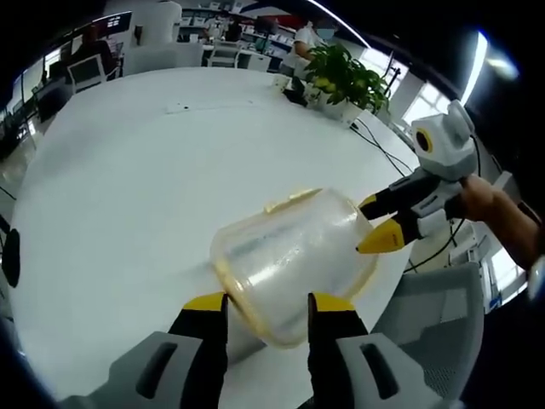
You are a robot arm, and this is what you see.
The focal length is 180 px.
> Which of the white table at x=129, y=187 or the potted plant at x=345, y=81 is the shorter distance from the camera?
The white table.
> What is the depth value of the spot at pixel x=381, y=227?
14.5cm.
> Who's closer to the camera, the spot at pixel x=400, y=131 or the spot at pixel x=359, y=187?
The spot at pixel x=359, y=187.
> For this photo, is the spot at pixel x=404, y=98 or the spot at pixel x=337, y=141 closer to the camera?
The spot at pixel x=337, y=141.
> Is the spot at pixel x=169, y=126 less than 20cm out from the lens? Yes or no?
No.
